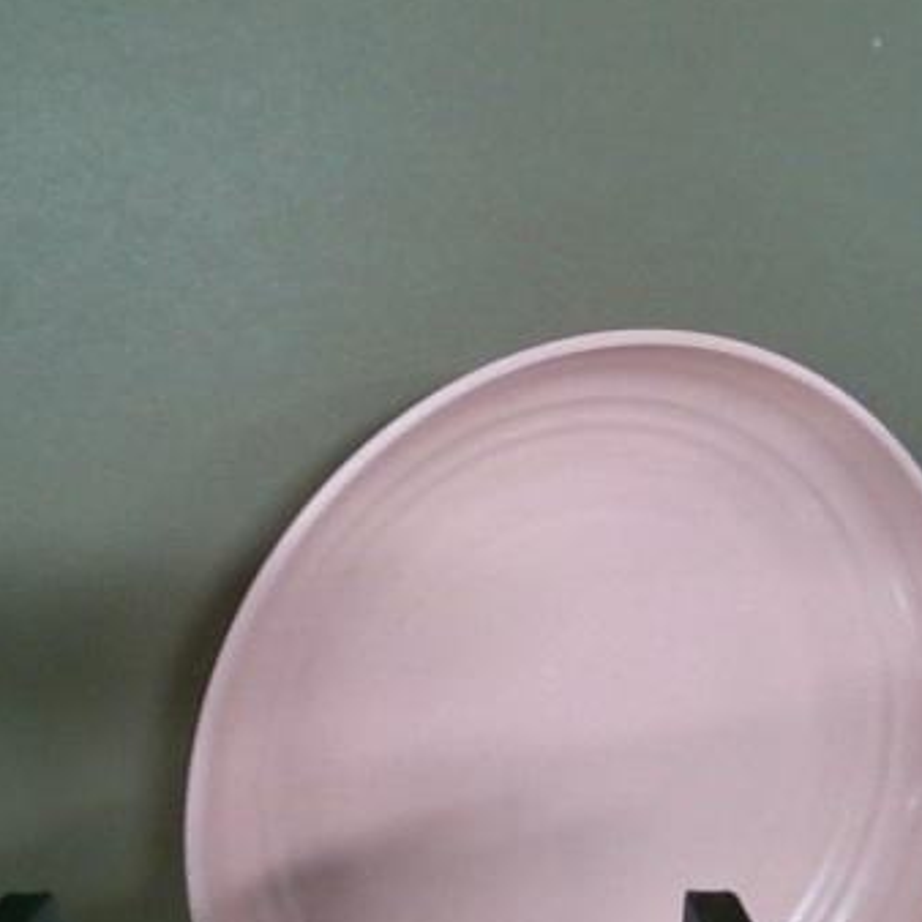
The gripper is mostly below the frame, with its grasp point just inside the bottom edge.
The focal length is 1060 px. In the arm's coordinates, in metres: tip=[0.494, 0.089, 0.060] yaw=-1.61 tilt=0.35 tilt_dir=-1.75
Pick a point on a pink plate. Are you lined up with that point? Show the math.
Pink plate: pixel (615, 639)
Where the gripper would land: (293, 780)
Error right in the picture ≈ 0.079 m
Error up in the picture ≈ 0.020 m
Picture right, in the arm's axes = (cos(yaw), sin(yaw)) = (cos(-1.61), sin(-1.61)) = (-0.039, -0.999)
Picture up, in the arm's axes = (-sin(yaw), cos(yaw)) = (0.999, -0.039)
Move = error right × picture right + error up × picture up = 0.079 × (-0.039, -0.999) + 0.020 × (0.999, -0.039) = (0.017, -0.080) m
Target = tip + move = (0.494, 0.089) + (0.017, -0.080) = (0.511, 0.009) m
Distance to move = √(0.017² + (-0.080)²) = 0.082 m
Lined up (within 0.02 m)? 0.082 ≥ 0.02, so no
